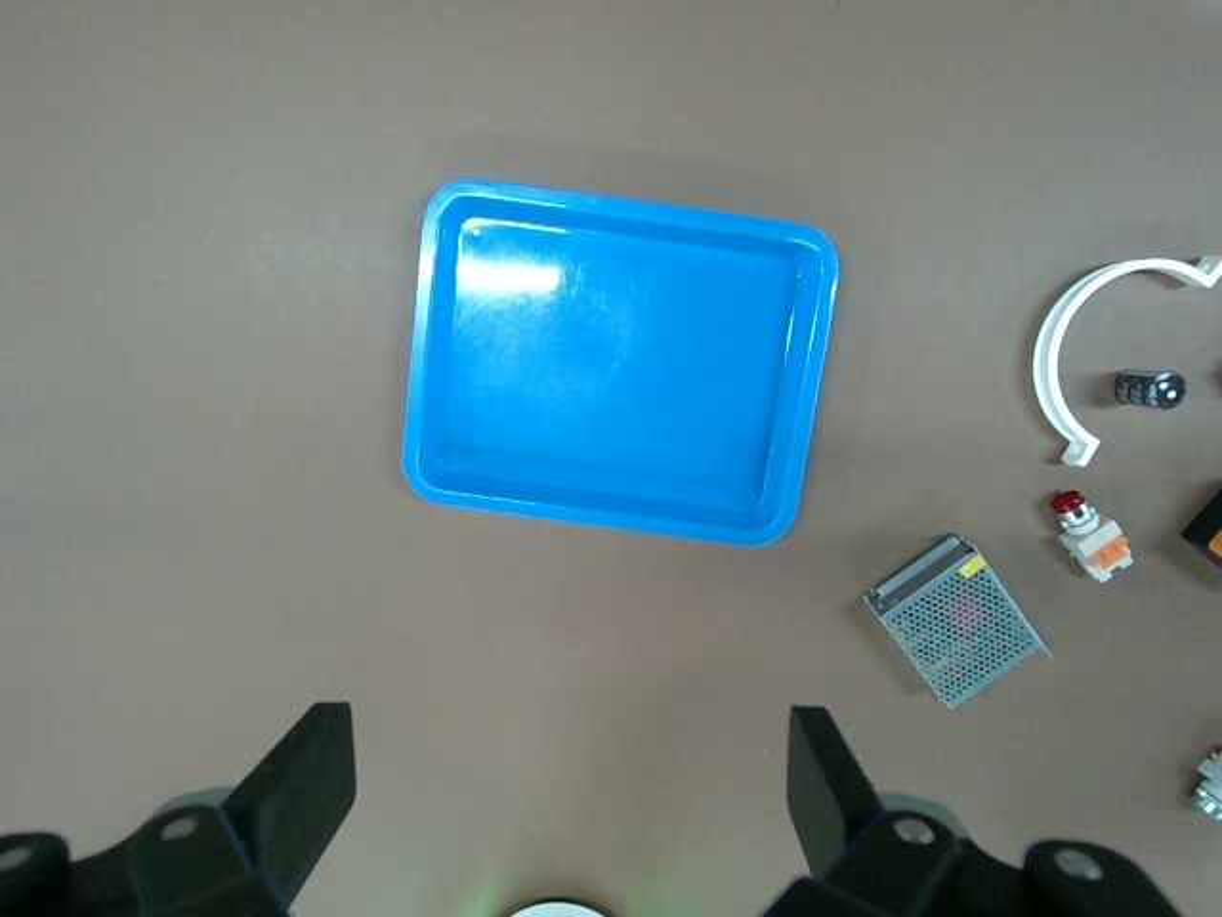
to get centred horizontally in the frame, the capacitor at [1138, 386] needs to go left.
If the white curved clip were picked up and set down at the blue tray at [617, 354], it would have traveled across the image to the left.
